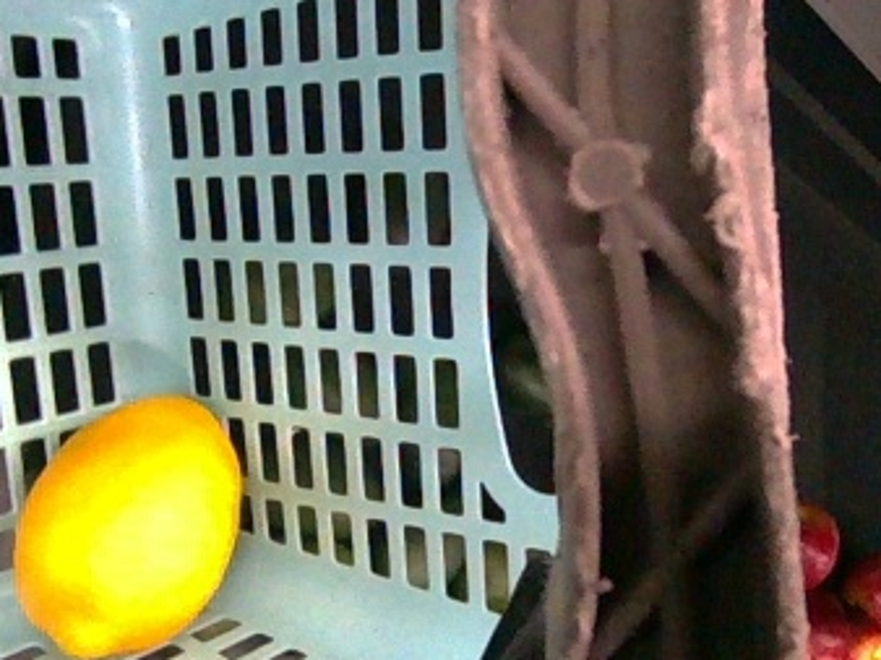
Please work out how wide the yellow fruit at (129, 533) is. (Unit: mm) Approximately 77 mm
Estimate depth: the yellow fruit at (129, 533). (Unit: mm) Approximately 300 mm
